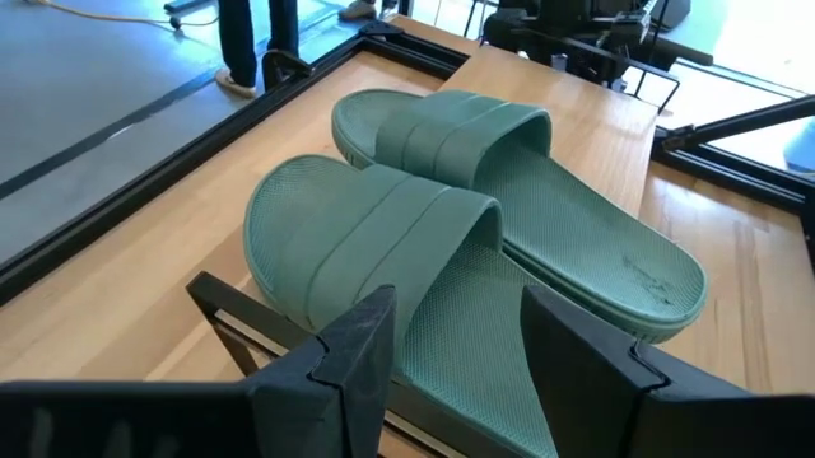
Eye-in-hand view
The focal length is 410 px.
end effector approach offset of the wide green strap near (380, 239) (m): 0.08
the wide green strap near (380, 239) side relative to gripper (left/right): left
